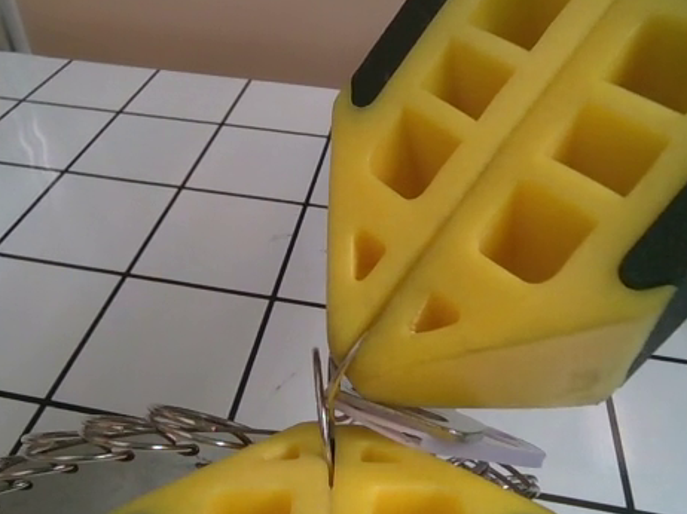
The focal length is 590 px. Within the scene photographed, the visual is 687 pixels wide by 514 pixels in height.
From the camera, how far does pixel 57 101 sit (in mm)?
549

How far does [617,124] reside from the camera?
0.069 metres

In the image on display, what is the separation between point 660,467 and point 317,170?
31.2 centimetres

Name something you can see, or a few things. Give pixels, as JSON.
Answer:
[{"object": "thin grey metal keyring", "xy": [321, 404]}]

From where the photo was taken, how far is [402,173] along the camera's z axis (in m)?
0.087

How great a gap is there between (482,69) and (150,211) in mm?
390

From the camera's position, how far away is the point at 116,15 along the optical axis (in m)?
0.636

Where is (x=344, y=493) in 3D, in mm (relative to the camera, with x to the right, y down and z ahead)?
(0, 28, 70)

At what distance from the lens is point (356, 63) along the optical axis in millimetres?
630

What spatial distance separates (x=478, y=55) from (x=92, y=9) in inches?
26.73

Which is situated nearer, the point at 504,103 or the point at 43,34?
the point at 504,103

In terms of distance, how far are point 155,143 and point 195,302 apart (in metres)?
0.196

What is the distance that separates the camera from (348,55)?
62.5 centimetres

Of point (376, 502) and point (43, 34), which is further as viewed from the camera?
point (43, 34)

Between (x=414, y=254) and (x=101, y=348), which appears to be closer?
(x=414, y=254)

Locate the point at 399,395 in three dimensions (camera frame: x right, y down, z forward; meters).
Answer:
(0.008, 0.019, 0.082)

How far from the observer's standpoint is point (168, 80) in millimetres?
590

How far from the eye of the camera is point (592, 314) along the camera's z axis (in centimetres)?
6.5
